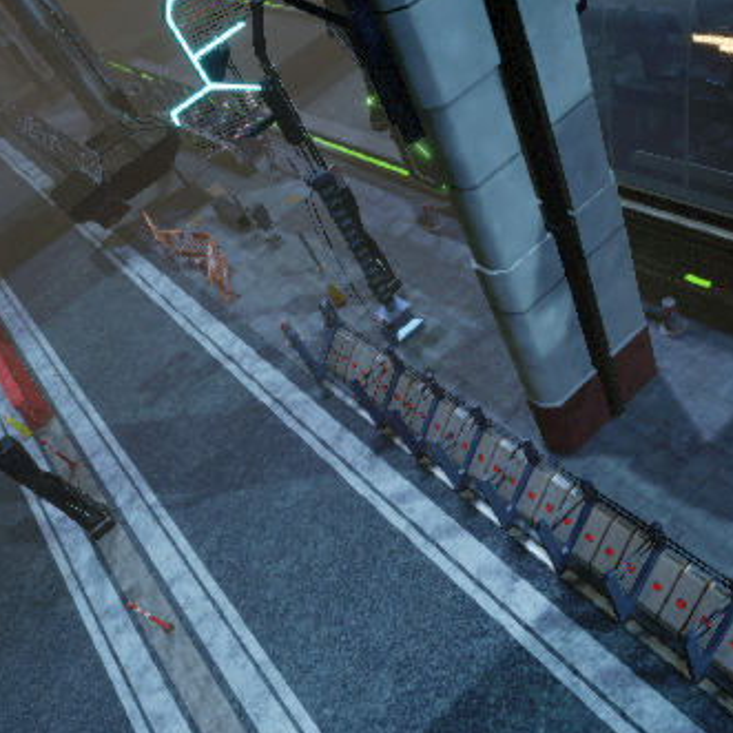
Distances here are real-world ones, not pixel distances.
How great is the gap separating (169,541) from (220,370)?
4.53 m

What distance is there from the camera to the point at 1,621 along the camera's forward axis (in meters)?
14.3

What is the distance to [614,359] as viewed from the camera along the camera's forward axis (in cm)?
1031

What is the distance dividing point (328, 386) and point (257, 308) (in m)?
4.15

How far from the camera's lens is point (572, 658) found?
8.48 meters

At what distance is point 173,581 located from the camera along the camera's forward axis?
12.9m

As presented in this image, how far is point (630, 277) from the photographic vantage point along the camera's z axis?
32.3 feet

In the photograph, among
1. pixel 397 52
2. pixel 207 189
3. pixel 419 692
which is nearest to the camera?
pixel 397 52

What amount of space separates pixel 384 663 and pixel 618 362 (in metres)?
5.66

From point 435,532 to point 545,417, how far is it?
256cm

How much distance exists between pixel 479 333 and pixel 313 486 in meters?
4.32

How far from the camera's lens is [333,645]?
10.4 m

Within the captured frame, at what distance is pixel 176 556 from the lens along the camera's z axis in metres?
13.3

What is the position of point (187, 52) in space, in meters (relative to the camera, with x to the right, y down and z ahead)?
(-2.32, -4.20, 11.35)

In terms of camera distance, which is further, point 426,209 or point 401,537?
point 426,209

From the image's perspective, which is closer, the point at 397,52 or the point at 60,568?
the point at 397,52

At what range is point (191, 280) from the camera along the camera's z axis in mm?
20625

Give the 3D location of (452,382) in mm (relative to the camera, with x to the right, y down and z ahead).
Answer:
(1662, 340, 13284)

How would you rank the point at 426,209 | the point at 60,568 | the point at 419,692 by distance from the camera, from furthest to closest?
1. the point at 426,209
2. the point at 60,568
3. the point at 419,692

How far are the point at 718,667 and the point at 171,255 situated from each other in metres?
18.0

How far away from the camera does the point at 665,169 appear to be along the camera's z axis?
35.2 ft

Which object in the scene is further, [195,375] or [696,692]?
[195,375]

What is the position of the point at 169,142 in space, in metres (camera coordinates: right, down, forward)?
(-5.34, -6.11, 23.10)
